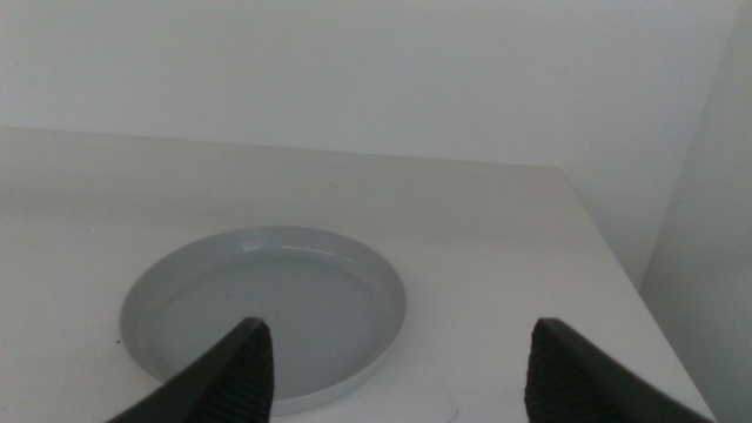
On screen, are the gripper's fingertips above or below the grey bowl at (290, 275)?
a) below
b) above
a
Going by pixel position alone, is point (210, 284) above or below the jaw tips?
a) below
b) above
b
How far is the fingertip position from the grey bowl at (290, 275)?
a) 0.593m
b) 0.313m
b
